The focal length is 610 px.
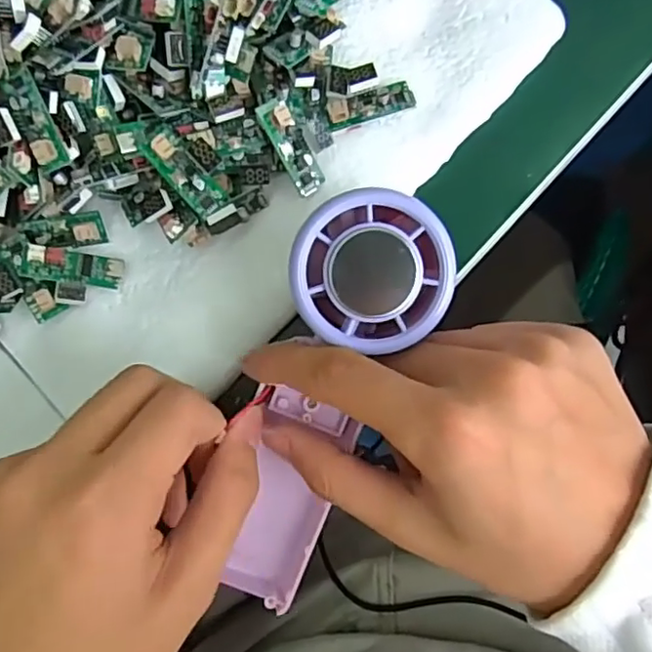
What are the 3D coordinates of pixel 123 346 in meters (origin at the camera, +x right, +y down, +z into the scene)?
(-0.088, 0.009, 0.263)

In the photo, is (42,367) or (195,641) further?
(195,641)

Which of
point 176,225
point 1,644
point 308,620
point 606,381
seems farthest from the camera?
point 308,620

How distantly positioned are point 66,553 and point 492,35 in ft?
0.815

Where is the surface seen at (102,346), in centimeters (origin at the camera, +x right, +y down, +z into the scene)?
(-9.7, 0.9, 26.4)

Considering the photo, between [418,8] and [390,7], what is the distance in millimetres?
12

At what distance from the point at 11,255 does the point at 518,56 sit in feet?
0.757

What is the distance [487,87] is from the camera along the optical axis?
25.7 centimetres

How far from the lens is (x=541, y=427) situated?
0.179m

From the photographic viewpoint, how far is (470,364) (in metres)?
0.188

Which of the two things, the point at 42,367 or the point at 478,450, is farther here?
the point at 42,367

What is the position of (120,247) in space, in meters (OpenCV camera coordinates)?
(-0.090, -0.034, 0.266)

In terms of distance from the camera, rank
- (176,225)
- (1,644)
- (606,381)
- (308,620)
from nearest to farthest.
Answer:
(1,644), (606,381), (176,225), (308,620)

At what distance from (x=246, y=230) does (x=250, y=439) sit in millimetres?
93

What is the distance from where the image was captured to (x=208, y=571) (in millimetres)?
197

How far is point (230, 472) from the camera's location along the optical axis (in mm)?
207

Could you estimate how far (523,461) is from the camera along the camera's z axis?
17.6 cm

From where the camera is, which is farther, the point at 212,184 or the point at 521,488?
the point at 212,184

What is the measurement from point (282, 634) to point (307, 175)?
0.927 ft

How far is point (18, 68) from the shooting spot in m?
0.231

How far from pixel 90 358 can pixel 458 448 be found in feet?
0.551

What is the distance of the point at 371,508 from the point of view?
0.211 m

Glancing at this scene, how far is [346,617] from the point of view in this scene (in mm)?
377
